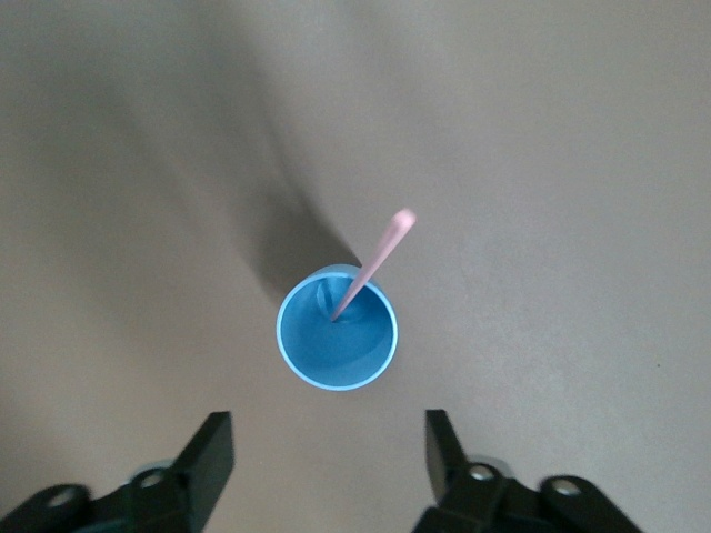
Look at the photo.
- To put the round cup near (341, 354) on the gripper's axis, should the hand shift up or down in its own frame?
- In gripper coordinates, the vertical direction toward the round cup near (341, 354) is down.
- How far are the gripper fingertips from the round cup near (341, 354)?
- The Euclidean distance from the gripper fingertips to the round cup near (341, 354) is 0.165 meters.
